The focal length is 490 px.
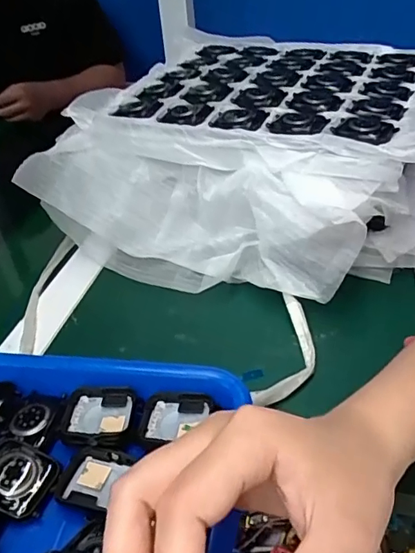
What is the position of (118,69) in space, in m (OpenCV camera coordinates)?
(-0.204, -0.477, 1.122)

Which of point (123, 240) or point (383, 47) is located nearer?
point (123, 240)

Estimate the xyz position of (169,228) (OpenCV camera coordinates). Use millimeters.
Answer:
(-35, -43, 446)

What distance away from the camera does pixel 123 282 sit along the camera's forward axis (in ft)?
1.510

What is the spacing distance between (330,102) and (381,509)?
0.343 metres

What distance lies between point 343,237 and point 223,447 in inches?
9.15

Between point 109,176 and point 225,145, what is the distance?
11.5cm

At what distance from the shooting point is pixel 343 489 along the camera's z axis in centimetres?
18.4

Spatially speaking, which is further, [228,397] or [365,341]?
[365,341]

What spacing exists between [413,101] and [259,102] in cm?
13.2

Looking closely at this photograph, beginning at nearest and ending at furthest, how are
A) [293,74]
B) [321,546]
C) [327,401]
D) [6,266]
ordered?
1. [321,546]
2. [327,401]
3. [293,74]
4. [6,266]

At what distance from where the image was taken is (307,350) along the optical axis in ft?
1.208

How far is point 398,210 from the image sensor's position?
0.388 m

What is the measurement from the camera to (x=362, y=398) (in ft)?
0.798

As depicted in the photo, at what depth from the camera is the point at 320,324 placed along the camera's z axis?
15.33 inches

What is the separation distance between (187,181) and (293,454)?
1.002 feet

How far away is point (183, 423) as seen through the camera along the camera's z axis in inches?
11.89

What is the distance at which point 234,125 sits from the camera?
1.367 ft

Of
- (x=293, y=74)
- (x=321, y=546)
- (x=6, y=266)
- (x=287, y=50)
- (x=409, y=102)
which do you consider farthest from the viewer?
(x=6, y=266)

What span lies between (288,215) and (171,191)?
121 mm

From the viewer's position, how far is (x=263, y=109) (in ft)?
1.403

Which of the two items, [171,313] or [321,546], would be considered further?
[171,313]

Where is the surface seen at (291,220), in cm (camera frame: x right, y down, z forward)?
(6.5, -4.4, 38.0)
